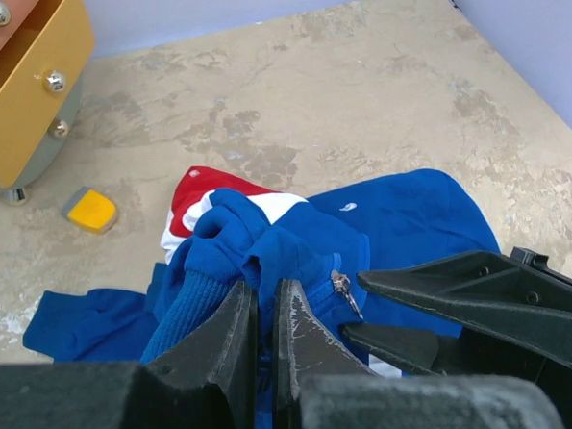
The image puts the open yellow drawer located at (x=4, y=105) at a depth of 37 centimeters.
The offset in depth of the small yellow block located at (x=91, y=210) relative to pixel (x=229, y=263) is 34 centimeters.
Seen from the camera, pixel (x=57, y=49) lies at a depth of 43 centimeters.
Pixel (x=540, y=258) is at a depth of 21 centimeters.
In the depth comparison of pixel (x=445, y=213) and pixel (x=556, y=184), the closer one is pixel (x=445, y=213).
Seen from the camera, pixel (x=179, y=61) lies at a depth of 65 centimeters.
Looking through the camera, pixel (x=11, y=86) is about 37 centimeters away.
